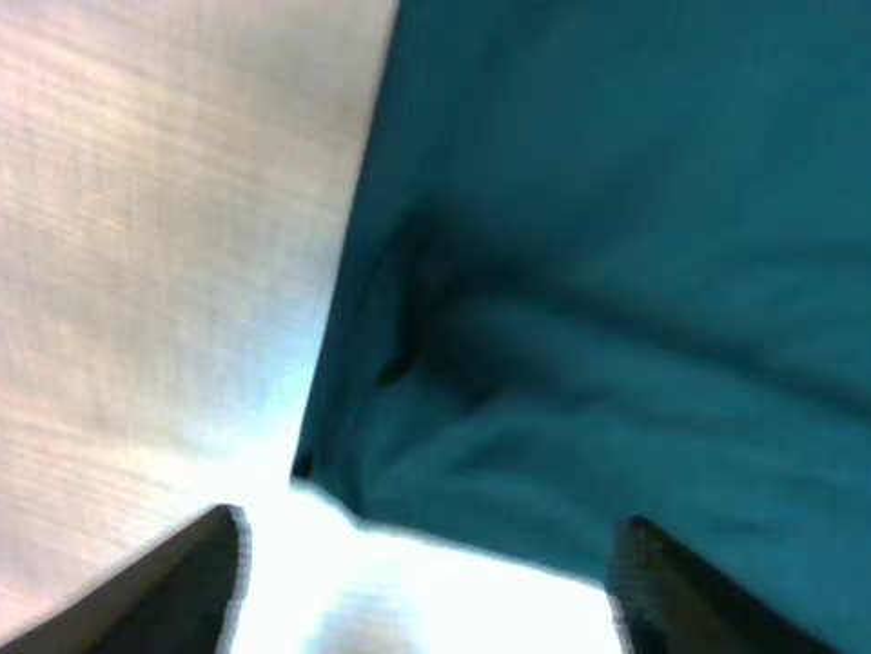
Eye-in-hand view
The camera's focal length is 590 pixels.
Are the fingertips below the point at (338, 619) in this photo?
No.
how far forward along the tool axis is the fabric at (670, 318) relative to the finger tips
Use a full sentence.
Moving straight along its axis, the tool tip reaches the level of the fabric at (670, 318) after 12.3 cm.
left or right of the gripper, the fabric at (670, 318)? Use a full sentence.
Compared with the jaws, the fabric at (670, 318) is off to the right.
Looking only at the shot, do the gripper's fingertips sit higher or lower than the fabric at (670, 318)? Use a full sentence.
The gripper's fingertips are lower in the shot.
